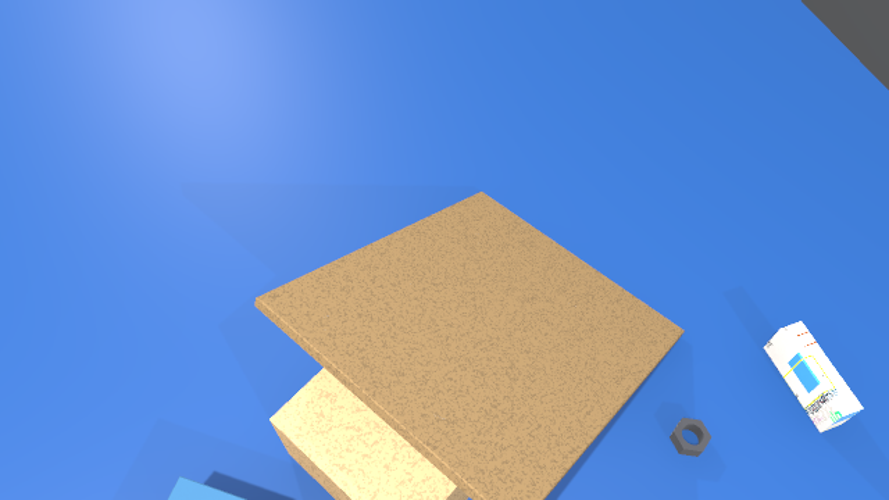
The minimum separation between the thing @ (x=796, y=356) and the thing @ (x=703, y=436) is 5.7 cm.
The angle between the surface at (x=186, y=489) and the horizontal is 0°.
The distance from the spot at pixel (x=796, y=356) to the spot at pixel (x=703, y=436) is 6.4 cm.
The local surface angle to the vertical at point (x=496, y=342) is 64°.
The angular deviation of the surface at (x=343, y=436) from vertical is 90°.
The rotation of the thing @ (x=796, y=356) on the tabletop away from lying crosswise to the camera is 70°.
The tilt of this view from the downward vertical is 33°.
